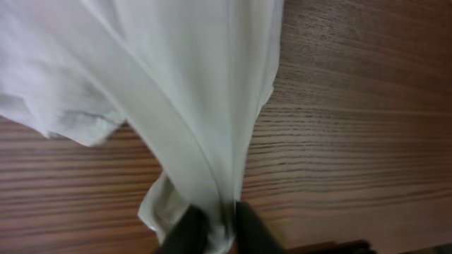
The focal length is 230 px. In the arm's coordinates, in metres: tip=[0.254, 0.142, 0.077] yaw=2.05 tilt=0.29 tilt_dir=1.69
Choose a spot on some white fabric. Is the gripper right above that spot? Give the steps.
White fabric: at (178, 56)
Where the gripper would land: (194, 122)
Offset right in the picture ≈ -0.006 m
Offset up in the picture ≈ 0.043 m
Picture right, in the arm's axes = (cos(yaw), sin(yaw)) = (cos(2.05), sin(2.05)) = (-0.461, 0.887)
Picture up, in the arm's axes = (-sin(yaw), cos(yaw)) = (-0.887, -0.461)
Move = offset right × picture right + offset up × picture up = -0.006 × (-0.461, 0.887) + 0.043 × (-0.887, -0.461) = (-0.035, -0.025) m
New position = tip + move = (0.254, 0.142) + (-0.035, -0.025) = (0.219, 0.117) m
Length of the move = √((-0.035)² + (-0.025)²) = 0.043 m
Lined up (within 0.02 m)? 0.043 ≥ 0.02, so no
